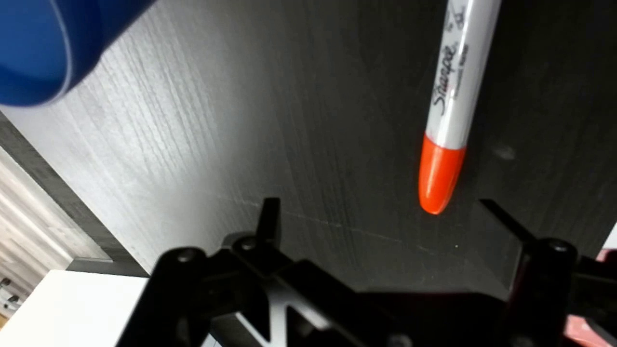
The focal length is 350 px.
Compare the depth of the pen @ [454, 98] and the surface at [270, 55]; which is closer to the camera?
The pen @ [454, 98]
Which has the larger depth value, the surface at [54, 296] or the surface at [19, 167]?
The surface at [54, 296]
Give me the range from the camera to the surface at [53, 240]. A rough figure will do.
96 inches
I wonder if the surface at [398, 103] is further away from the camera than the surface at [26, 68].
Yes
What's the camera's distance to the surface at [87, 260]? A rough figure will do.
100 inches
